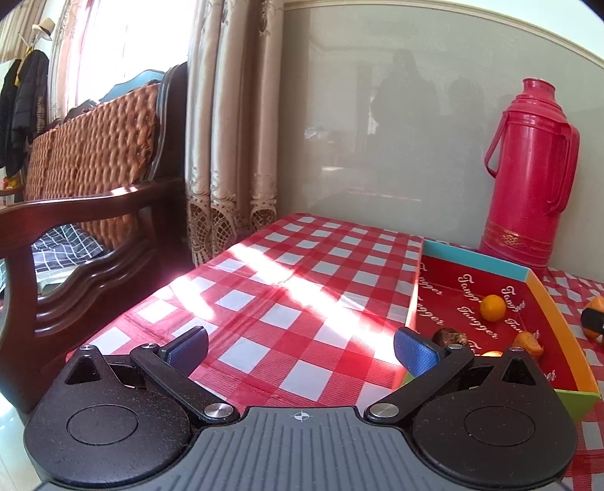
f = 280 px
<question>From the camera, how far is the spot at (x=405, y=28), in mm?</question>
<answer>roughly 427 mm</answer>
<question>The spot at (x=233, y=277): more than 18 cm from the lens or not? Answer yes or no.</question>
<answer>yes</answer>
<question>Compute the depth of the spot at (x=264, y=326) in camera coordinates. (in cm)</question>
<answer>roughly 25.9 cm</answer>
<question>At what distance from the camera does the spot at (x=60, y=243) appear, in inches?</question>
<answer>roughly 25.4 in</answer>
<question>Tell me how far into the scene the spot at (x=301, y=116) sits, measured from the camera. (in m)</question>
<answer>roughly 0.598 m</answer>
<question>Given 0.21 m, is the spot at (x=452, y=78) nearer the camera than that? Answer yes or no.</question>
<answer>no</answer>
